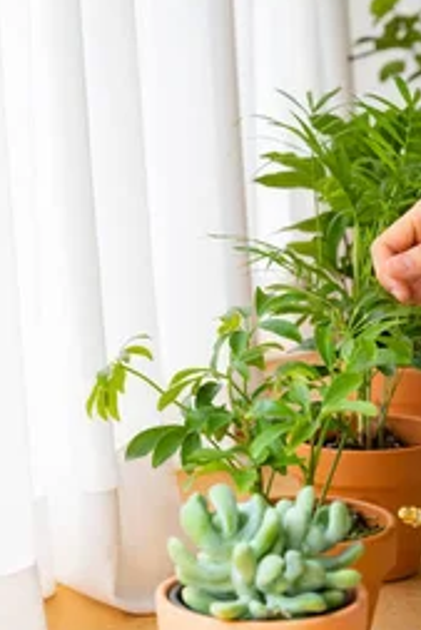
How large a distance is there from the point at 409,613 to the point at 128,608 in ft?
0.85

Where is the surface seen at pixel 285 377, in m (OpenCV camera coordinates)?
(0.06, 0.05, 1.26)

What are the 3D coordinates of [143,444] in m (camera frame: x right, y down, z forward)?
(-0.05, 0.10, 1.25)

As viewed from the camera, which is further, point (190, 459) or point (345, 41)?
point (345, 41)

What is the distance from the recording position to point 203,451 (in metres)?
1.21

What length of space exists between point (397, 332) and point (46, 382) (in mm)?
334

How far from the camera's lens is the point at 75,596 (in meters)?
1.57

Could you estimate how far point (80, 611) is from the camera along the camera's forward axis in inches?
60.3

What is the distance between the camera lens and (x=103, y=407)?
1.24 meters

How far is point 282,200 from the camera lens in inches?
92.1

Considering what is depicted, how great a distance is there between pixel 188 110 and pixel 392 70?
78 cm

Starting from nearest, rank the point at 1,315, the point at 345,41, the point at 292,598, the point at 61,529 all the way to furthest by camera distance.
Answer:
the point at 292,598 < the point at 1,315 < the point at 61,529 < the point at 345,41

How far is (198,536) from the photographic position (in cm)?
110

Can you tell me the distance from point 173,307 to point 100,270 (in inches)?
11.3

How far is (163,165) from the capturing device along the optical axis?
174 cm

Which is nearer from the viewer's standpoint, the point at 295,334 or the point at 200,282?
the point at 295,334

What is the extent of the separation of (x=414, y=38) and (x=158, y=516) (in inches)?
46.9

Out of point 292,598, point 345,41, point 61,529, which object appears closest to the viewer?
point 292,598

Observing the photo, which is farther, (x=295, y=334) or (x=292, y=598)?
(x=295, y=334)

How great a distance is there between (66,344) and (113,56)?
0.27 metres

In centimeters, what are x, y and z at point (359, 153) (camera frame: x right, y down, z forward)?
(14, -15, 154)

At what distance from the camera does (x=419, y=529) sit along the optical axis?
1513mm

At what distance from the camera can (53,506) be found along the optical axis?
154cm
